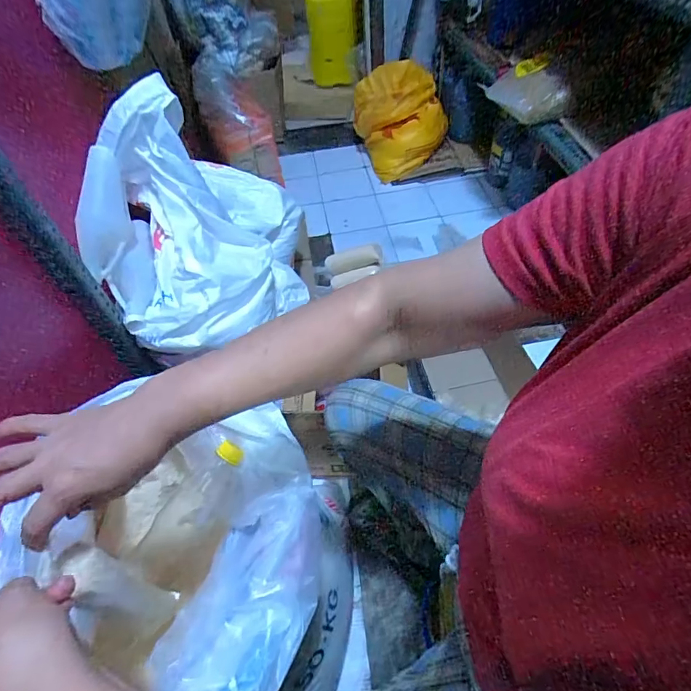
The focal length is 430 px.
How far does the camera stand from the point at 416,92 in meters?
1.625

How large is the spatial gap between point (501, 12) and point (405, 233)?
78.8 centimetres

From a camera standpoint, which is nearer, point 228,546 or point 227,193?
point 228,546

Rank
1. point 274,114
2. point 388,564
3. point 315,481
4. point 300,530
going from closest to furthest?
point 300,530 → point 388,564 → point 315,481 → point 274,114

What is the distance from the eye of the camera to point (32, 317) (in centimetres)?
67.6

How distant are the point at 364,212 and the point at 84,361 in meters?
1.117

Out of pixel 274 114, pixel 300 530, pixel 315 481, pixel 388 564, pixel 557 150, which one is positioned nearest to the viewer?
pixel 300 530

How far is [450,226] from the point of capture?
1.534 meters

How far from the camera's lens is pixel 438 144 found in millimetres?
1715

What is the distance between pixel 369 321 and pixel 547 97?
1082mm

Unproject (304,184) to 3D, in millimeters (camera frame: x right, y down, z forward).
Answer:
(-156, -611, 1637)

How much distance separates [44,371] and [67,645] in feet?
2.004

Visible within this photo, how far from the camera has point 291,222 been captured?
3.820ft

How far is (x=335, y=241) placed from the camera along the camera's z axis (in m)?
1.531

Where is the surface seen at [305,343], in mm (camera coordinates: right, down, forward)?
(-31, -1, 335)

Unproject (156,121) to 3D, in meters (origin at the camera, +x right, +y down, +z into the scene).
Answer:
(-0.319, -0.379, 0.729)

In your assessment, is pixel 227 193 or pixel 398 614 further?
pixel 227 193

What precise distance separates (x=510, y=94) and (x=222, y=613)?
1282 mm

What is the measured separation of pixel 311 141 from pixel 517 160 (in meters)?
1.031

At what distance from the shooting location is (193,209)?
80.3 centimetres

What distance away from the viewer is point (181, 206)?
785mm

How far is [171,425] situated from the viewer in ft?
1.067
